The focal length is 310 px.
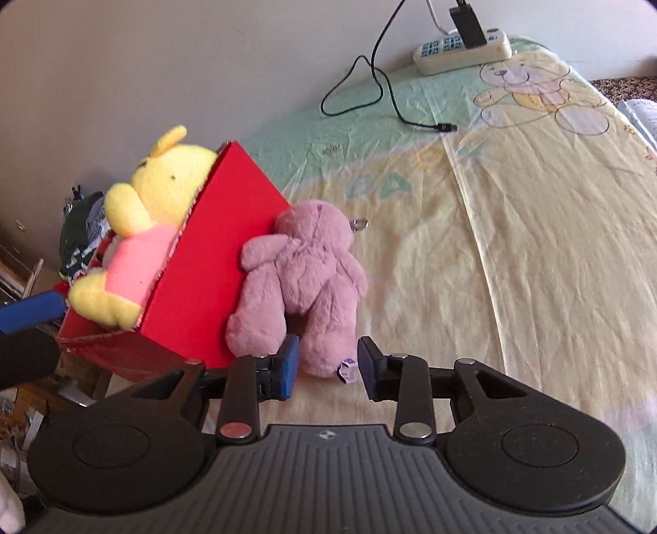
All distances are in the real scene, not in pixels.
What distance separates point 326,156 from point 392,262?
22.9 cm

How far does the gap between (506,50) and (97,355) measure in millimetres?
643

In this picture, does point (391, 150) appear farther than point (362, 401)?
Yes

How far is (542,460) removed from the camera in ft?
0.129

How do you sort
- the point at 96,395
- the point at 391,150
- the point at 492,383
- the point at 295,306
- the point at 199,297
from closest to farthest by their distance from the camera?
the point at 492,383
the point at 199,297
the point at 295,306
the point at 391,150
the point at 96,395

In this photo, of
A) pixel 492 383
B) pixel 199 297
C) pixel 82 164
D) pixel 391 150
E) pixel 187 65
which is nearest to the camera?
pixel 492 383

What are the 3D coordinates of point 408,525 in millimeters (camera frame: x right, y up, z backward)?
(12, -38, -32)

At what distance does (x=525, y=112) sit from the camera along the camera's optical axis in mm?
259

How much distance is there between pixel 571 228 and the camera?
17.5 cm

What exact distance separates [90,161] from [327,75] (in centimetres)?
79.8

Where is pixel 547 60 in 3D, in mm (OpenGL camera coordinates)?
(318, 305, -281)

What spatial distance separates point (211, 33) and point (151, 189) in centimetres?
49.2

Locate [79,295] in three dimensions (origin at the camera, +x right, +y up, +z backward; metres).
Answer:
(-0.160, -0.018, -0.145)

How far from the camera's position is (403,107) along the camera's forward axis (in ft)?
1.263

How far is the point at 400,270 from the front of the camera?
23.9 cm

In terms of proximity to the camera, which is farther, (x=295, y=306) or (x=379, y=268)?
(x=379, y=268)

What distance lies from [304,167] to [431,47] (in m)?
0.312

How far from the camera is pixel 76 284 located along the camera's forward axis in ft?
0.489

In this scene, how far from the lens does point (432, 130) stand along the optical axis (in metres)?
0.324

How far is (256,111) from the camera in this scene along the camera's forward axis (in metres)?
0.594

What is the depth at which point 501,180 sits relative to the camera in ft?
0.766

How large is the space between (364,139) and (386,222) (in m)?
0.167
